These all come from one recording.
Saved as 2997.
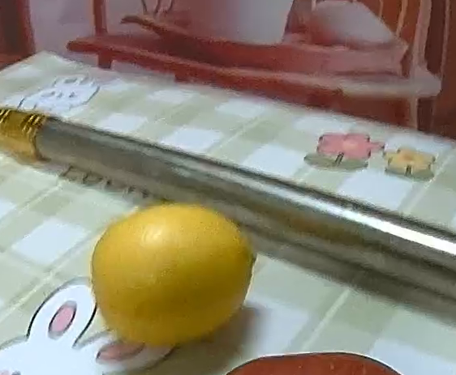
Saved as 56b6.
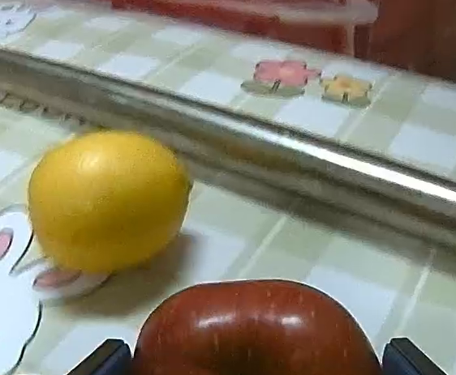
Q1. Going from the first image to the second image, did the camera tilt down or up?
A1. down

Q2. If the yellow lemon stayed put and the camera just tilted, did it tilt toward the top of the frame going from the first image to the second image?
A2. no

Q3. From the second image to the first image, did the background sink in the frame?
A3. yes

